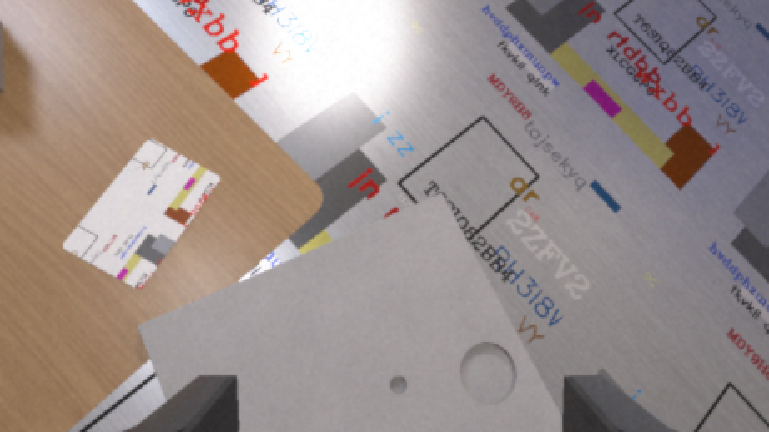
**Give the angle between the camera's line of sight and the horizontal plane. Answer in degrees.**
69°

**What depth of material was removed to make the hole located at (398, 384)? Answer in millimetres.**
5 mm

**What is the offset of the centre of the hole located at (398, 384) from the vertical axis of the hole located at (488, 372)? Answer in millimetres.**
59 mm

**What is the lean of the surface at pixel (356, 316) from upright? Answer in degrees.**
90°

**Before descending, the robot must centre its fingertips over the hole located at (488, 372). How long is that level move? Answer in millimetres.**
99 mm

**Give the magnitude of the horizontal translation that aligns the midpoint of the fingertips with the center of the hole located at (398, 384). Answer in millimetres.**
40 mm

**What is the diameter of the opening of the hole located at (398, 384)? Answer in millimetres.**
11 mm

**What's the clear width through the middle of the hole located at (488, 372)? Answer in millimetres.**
39 mm

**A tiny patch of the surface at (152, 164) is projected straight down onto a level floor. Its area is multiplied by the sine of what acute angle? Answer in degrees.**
90°

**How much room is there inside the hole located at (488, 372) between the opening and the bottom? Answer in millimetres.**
6 mm

